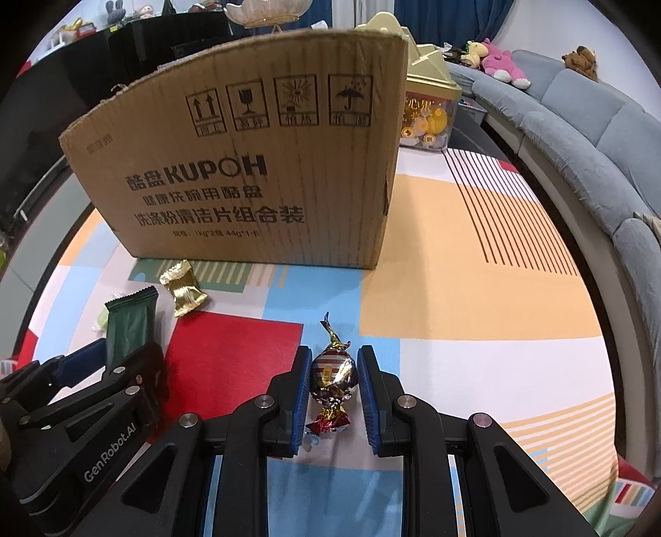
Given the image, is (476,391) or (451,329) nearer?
(476,391)

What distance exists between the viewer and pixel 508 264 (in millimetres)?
187

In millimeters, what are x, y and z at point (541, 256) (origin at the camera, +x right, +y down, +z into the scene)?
(210, -29, 194)

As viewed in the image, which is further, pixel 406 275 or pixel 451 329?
pixel 406 275

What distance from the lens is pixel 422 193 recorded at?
0.238m

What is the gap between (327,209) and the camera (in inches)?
5.32

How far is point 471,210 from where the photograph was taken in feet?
0.742

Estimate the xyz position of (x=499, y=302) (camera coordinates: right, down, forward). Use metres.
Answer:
(0.127, 0.014, 0.167)

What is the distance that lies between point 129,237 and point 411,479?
0.817 ft

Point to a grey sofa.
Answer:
(599, 136)

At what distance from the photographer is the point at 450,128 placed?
269 mm

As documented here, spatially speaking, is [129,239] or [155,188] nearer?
[155,188]

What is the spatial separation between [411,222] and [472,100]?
175.2cm

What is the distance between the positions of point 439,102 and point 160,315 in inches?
14.51

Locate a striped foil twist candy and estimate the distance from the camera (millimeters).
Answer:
(333,378), 104 millimeters

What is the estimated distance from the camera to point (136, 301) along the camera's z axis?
0.460 feet

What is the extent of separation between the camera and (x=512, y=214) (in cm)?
22.8

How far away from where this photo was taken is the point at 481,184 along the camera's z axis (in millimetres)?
257

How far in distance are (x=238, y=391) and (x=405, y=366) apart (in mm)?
102
